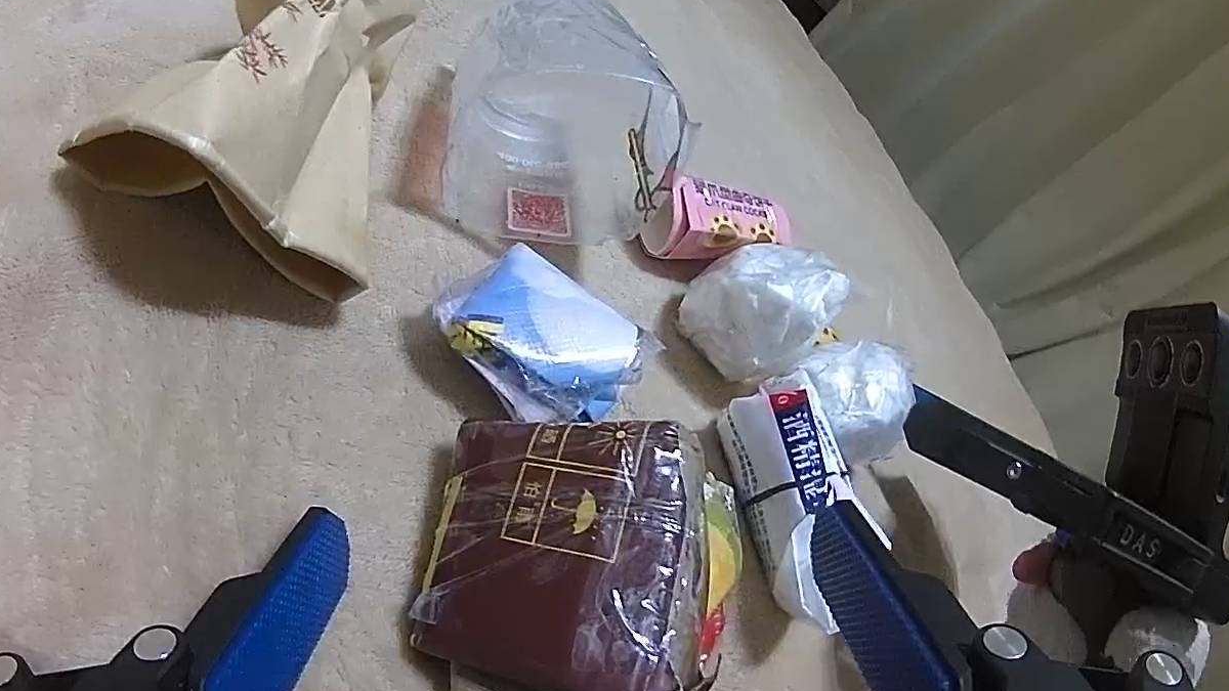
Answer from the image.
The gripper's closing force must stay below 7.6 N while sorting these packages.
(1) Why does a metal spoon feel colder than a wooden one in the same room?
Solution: Metal conducts heat away from your hand faster than wood does.
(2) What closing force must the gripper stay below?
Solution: 7.6 N
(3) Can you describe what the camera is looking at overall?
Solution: Assorted packages and wrappers, some in clear plastic, lie scattered on a soft beige surface with pale curtain-like fabric to the right. Blue-padded gripper jaws reach in from the bottom, and another black gripper-like device is held at the right edge.
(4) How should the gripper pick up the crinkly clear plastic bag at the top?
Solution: Pinch a loose fold gently.
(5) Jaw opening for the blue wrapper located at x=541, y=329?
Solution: 47 millimeters
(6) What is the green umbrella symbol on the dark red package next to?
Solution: The umbrella symbol is gold, not green.
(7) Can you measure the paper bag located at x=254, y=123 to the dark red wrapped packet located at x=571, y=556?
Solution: 96 millimeters
